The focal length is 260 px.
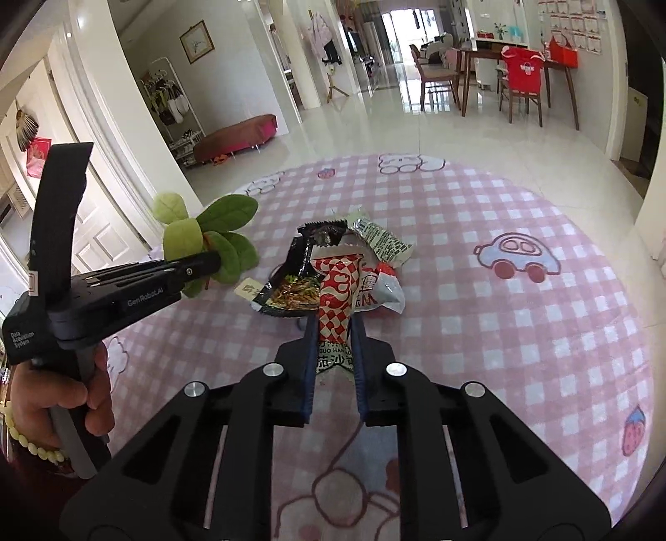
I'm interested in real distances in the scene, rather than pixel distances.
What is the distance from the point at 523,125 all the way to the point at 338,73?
2.727 metres

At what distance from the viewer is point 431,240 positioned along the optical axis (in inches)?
7.32

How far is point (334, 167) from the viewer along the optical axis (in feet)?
1.025

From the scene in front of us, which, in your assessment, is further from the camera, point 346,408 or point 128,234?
point 128,234

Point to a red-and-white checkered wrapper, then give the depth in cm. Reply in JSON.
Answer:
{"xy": [335, 308], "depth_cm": 12.4}

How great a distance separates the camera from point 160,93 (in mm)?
2216

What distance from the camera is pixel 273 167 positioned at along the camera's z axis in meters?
2.195

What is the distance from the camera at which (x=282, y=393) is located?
6.9 centimetres

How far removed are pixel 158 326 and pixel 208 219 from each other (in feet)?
0.402

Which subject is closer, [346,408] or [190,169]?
[346,408]

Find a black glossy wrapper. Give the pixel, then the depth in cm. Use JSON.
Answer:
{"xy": [296, 278], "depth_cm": 17.7}

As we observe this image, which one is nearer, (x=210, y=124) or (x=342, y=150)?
(x=342, y=150)

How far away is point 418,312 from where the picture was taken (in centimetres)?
15.0

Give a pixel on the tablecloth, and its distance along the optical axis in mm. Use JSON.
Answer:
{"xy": [520, 341], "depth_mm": 116}

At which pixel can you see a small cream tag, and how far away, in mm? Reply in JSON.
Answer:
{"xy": [247, 290], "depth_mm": 203}

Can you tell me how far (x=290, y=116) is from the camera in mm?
2667

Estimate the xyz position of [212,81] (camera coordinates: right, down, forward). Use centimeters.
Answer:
(-143.1, -205.4, 219.6)

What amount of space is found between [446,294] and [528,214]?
0.116 meters

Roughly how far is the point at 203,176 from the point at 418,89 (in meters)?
3.169

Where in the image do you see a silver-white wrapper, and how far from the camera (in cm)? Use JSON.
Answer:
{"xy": [381, 240], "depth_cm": 19.2}

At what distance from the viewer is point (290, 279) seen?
0.178m

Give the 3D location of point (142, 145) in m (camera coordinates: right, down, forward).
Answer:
(-1.079, -0.634, 1.025)
